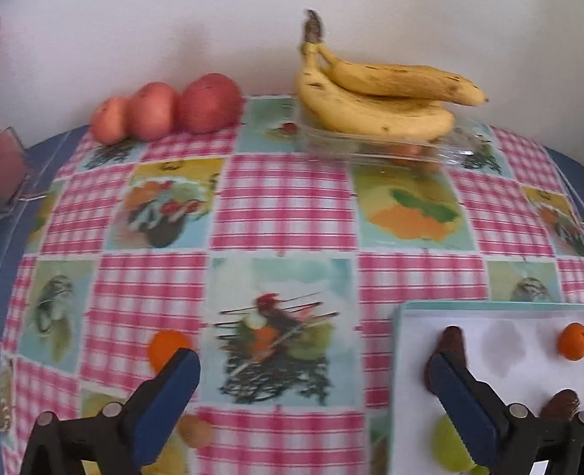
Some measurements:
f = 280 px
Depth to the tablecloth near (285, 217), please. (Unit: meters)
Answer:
0.239 meters.
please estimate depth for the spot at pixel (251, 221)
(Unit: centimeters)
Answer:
23.9 centimeters.
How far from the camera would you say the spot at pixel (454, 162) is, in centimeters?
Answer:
22.9 centimeters.
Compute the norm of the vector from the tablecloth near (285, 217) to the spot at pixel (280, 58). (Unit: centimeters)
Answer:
23.2 centimeters.
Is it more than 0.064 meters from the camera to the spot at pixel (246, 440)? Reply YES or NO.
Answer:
YES.
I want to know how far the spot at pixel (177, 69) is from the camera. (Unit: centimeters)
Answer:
32.0 centimeters.
